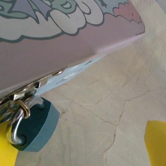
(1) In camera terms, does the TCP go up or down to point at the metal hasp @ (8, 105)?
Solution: up
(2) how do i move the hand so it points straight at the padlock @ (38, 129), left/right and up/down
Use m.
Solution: left by 0.019; up by 0.008
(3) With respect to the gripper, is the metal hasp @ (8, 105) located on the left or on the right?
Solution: left
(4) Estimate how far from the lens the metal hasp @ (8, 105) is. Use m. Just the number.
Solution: 0.071
